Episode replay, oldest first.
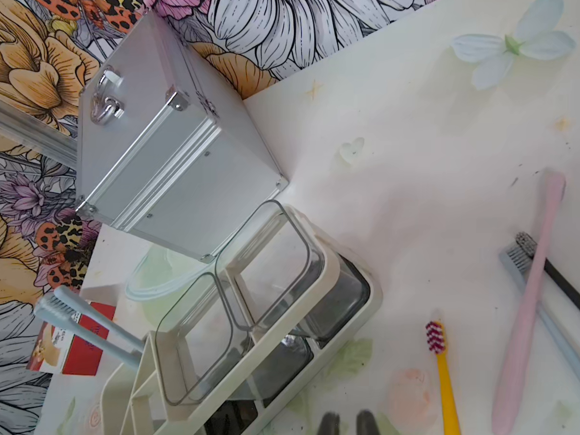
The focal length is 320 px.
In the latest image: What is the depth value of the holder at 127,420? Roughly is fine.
About 27 cm.
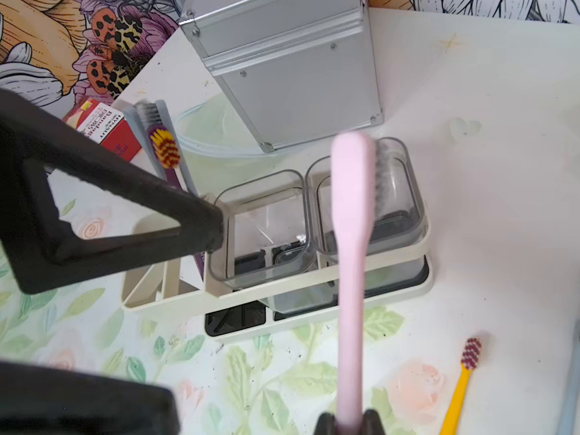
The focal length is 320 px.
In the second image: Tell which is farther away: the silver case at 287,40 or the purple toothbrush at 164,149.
The silver case.
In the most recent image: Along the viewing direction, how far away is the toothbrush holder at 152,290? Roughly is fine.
About 25 cm.
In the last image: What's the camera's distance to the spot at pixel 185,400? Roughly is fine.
About 32 cm.
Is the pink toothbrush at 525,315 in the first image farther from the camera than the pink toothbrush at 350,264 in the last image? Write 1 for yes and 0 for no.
1
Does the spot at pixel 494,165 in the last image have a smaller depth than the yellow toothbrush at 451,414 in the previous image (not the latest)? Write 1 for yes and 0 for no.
0
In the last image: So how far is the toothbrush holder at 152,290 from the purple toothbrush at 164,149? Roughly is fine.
About 10 cm.
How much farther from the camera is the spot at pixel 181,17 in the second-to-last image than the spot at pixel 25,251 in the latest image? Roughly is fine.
37 cm.
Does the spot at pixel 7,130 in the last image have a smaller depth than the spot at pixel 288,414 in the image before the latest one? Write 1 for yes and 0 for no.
1
